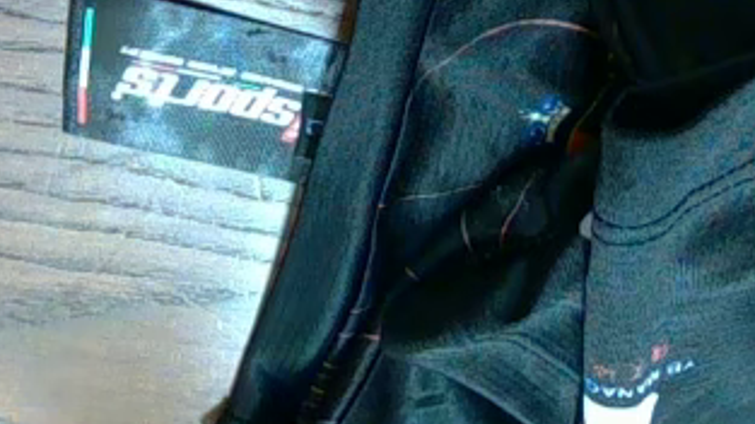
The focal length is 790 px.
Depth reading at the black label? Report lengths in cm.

Approximately 14.3 cm.

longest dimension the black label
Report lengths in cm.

Somewhere around 4.6 cm.

